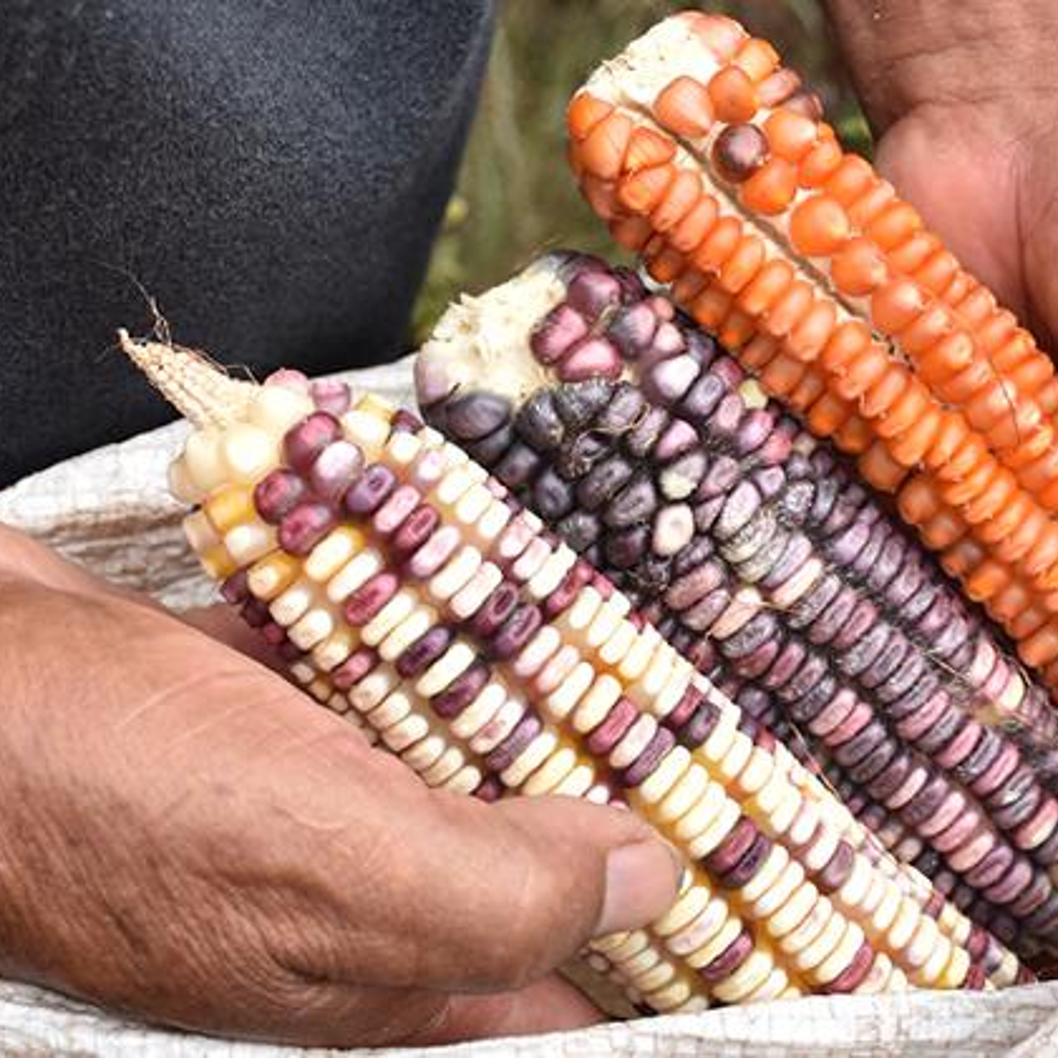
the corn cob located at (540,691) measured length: 0.180m
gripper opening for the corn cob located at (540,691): 0.041m
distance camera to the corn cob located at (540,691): 0.445m
